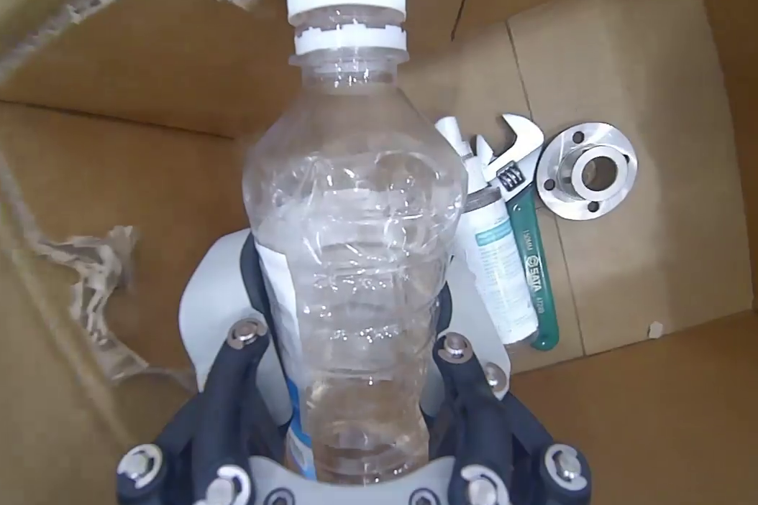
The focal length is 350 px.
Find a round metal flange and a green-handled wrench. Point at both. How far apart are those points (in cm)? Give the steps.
Round metal flange: at (587, 169), depth ≈ 20.0 cm
Green-handled wrench: at (510, 169), depth ≈ 20.8 cm
Difference in the image plane ≈ 4.4 cm
Depth difference = 20.8 - 20.0 = 0.8 cm
Straight-line distance = √(difference in the image plane² + depth difference²) = √(4.4² + 0.8²) = 4.5 cm
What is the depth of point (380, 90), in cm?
9.1
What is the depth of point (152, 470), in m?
0.066
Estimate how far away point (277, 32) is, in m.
0.119
